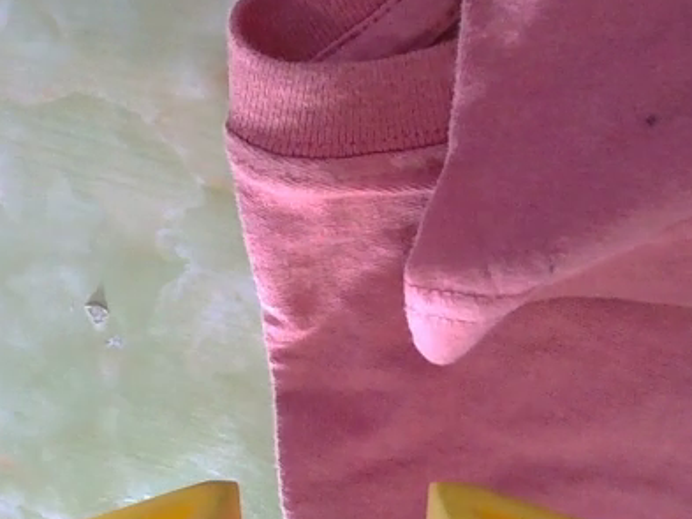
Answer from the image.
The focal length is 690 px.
Quick one: the spot at column 136, row 426 nearer the lens than the spot at column 618, row 9? True or false? Answer: false
Tell me how far it is between the spot at column 668, row 168 and the spot at column 184, row 81. [centimetres] Use a full sentence. Answer: The segment joining the spot at column 668, row 168 and the spot at column 184, row 81 has a length of 9.2 centimetres.
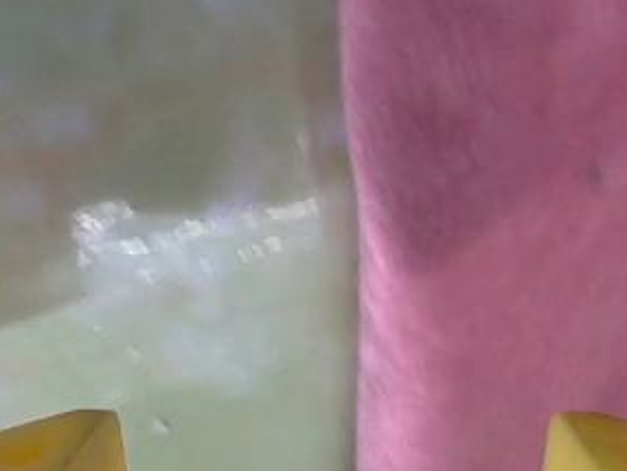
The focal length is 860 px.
Tell me how far it is between the spot at column 75, row 349 and the spot at column 130, row 366. [centimetres] Use a full sentence. Answer: The segment joining the spot at column 75, row 349 and the spot at column 130, row 366 has a length of 0.8 centimetres.
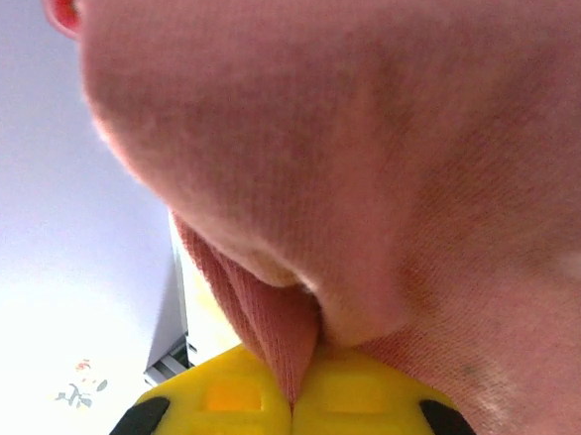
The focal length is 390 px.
Tell me how far it is between the spot at column 121, row 191 and the spot at column 237, row 281. [centimetres] Use a full sentence. Answer: The segment joining the spot at column 121, row 191 and the spot at column 237, row 281 has a length of 19.8 centimetres.
